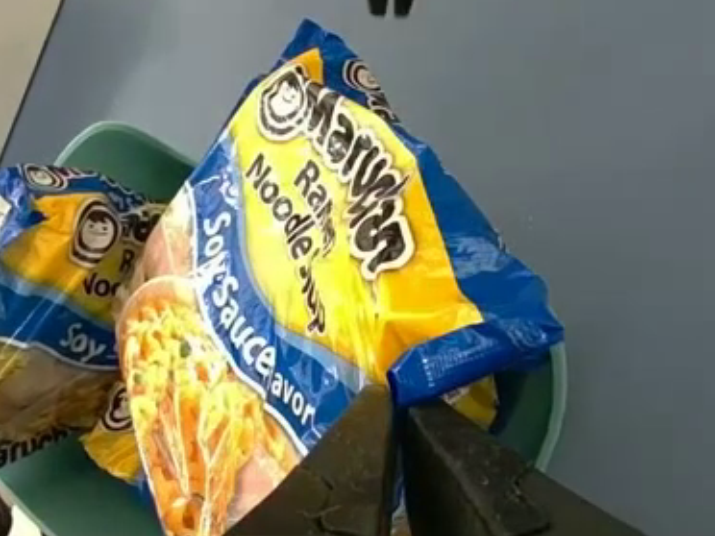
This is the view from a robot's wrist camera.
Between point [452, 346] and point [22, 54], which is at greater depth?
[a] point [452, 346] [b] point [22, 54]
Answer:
b
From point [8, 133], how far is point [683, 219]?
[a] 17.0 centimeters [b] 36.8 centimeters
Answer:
b
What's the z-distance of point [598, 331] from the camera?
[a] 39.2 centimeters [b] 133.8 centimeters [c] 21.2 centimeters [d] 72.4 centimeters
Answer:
c
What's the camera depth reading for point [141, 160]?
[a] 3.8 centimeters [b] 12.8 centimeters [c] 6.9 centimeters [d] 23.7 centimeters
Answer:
d
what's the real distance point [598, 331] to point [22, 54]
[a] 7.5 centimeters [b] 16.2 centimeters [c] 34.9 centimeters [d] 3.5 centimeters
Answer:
c
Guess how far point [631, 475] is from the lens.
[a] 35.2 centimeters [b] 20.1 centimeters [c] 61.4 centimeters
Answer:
b
